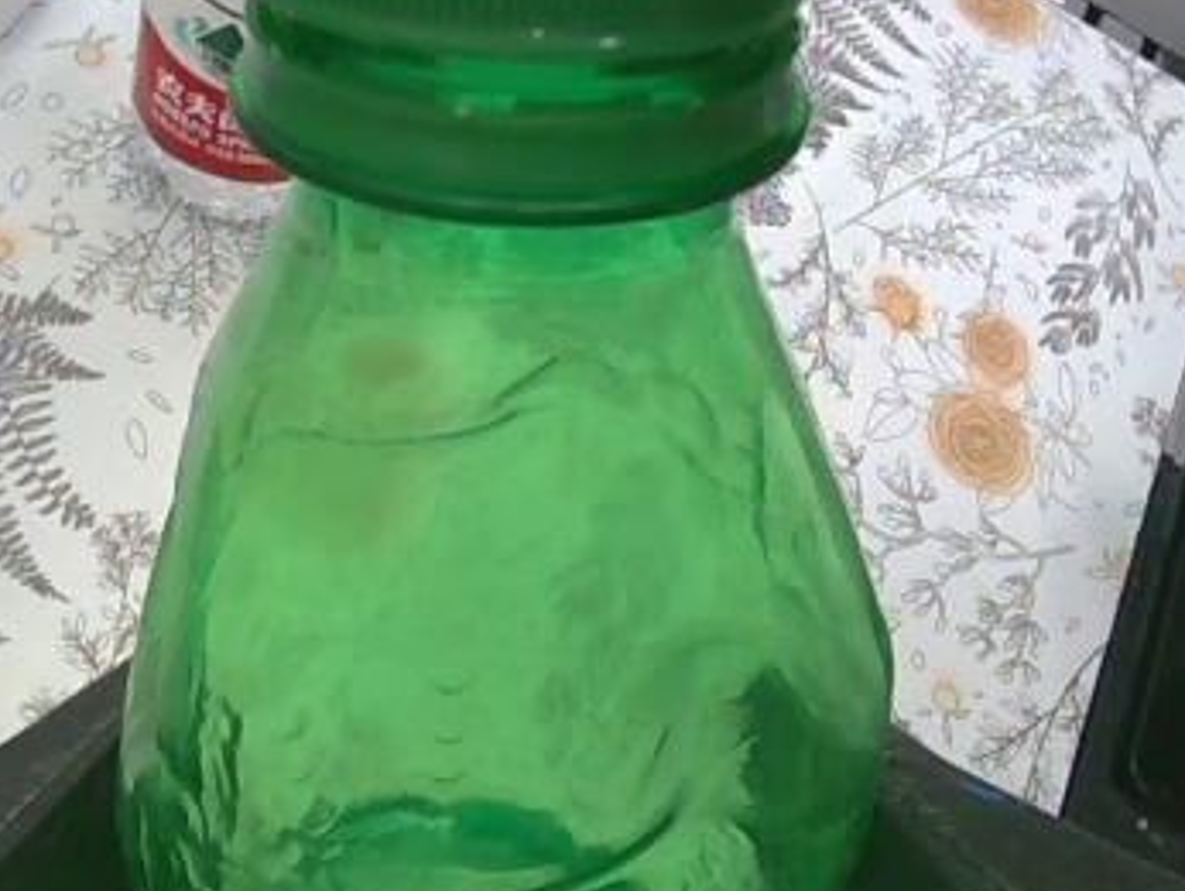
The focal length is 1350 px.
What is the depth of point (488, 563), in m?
0.077
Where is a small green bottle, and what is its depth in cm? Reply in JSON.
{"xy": [512, 683], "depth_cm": 7.8}
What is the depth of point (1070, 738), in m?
0.415
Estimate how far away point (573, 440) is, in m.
0.075
